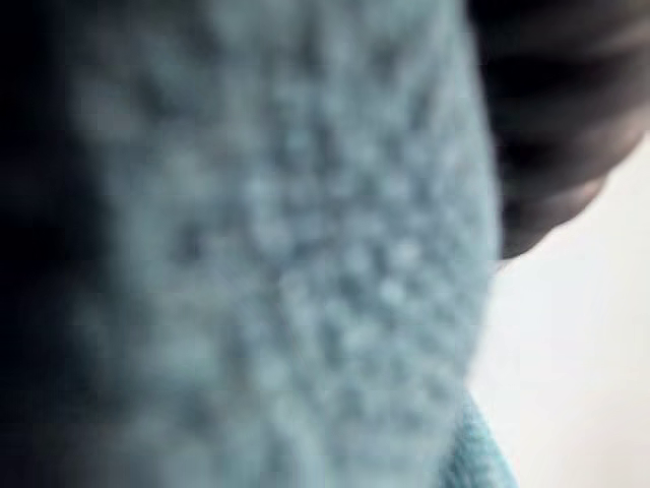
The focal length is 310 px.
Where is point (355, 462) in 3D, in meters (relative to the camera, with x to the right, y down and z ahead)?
(0.005, 0.046, 0.068)

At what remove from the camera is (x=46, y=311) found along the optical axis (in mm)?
46

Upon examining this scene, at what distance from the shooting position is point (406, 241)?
76 mm

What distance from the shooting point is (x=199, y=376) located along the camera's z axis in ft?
0.176

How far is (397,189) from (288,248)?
0.026 meters

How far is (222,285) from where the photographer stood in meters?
0.058

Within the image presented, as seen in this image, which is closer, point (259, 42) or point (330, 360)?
point (259, 42)

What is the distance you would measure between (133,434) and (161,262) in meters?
0.027

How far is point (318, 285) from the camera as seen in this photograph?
0.218 ft

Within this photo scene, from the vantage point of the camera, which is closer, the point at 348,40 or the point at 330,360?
the point at 348,40

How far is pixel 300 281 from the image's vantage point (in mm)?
64

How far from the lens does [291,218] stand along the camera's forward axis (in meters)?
0.062

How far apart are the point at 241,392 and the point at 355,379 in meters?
0.026

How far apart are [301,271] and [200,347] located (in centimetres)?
2.3

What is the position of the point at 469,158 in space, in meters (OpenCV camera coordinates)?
(0.027, -0.019, 0.061)

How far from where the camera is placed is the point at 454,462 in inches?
2.57

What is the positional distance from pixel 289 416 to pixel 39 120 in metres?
0.064

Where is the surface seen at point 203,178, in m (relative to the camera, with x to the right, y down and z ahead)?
(-0.023, -0.013, 0.055)

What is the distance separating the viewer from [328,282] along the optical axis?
67 millimetres

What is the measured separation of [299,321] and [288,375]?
11 millimetres
